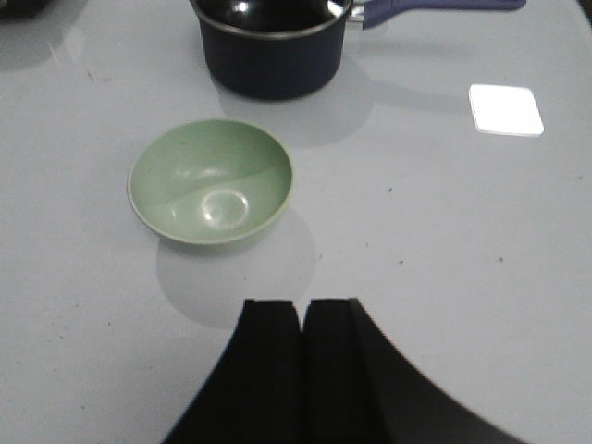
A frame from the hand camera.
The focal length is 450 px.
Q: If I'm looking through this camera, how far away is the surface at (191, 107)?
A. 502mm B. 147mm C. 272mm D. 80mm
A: A.
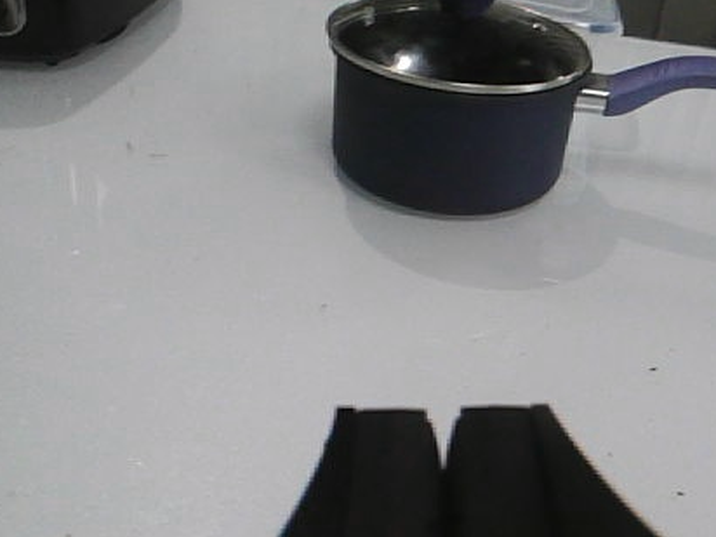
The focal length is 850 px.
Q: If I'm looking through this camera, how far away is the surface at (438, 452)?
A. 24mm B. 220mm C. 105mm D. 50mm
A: C.
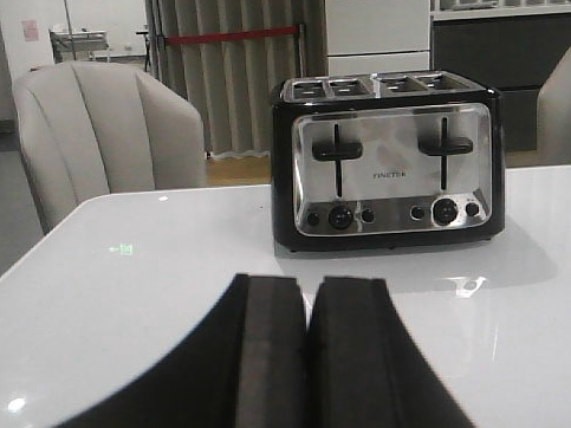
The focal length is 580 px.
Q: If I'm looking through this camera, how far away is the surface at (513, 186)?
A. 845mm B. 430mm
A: A.
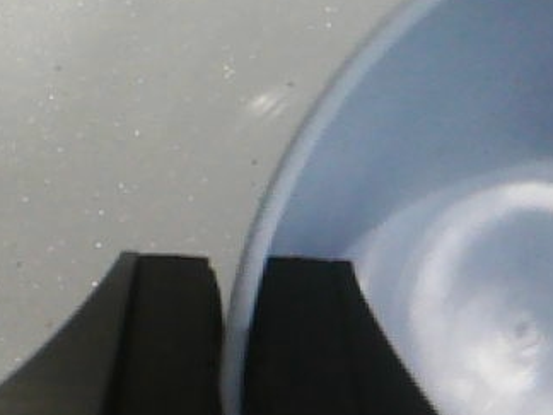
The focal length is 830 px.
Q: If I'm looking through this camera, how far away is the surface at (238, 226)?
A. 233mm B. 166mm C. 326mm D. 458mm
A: B.
